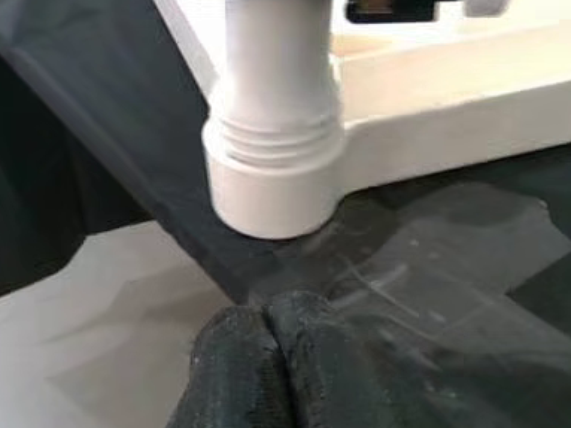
the spot at pixel 213,212 farther than the spot at pixel 337,419 by: 21 centimeters
spatial distance the spot at pixel 337,419 to the spot at pixel 298,17: 16 centimeters
the spot at pixel 404,318 camera distance: 24 centimeters
